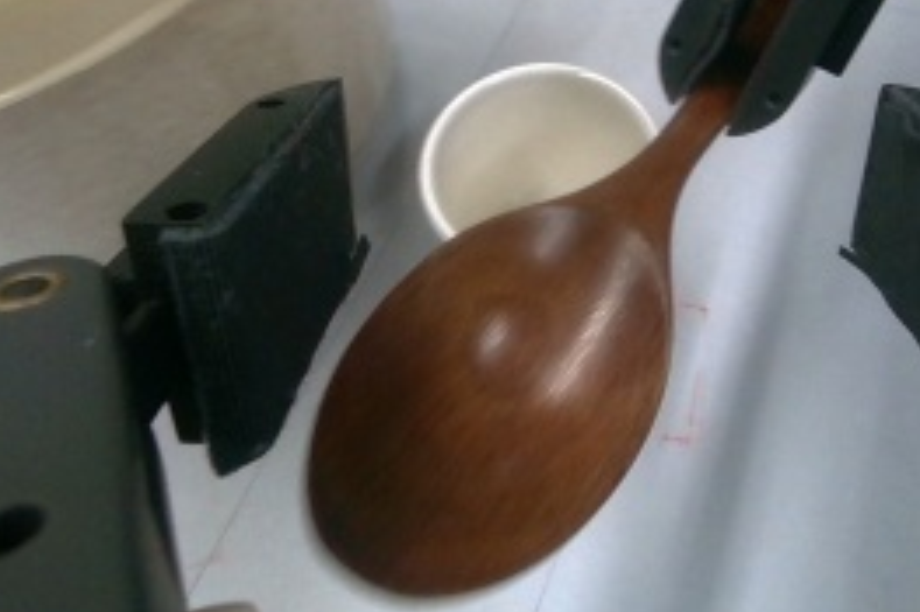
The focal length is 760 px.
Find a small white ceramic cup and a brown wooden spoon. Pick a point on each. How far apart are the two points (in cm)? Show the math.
Small white ceramic cup: pixel (536, 131), depth ≈ 22.0 cm
Brown wooden spoon: pixel (498, 386), depth ≈ 9.7 cm
Difference across the image ≈ 4.4 cm
Depth difference = 22.0 − 9.7 = 12.3 cm
Total distance = √(difference across the image² + depth difference²) = √(4.4² + 12.3²) = 13.1 cm
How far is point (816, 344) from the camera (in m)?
0.239
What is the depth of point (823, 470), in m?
0.222
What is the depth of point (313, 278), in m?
0.098
